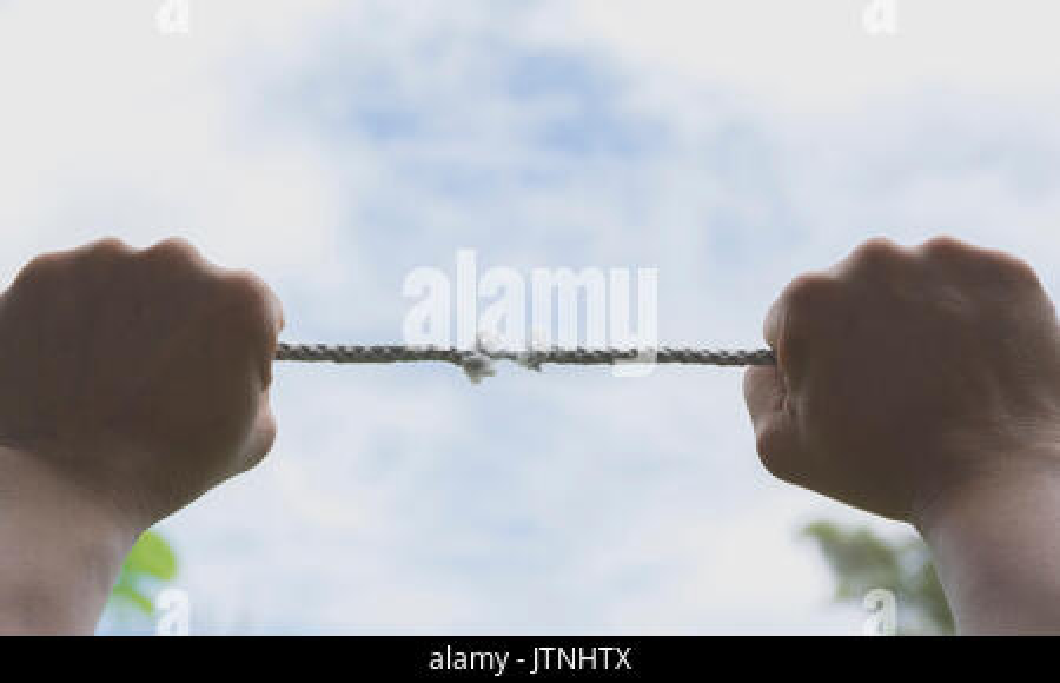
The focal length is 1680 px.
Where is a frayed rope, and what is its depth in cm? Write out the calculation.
Position in the image: (526, 359)
Endpoints: (276, 354), (771, 359)
Size in the image = √((771 − 276)² + (359 − 354)²) = 495 px
Physical size ≈ 17.0 cm
Distance from the camera = focal length × physical size / size in the image = 1680 × 17.0 / 495 = 57.7 cm
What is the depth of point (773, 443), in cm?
52.1
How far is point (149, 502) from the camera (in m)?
0.497
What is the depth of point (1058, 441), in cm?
49.5
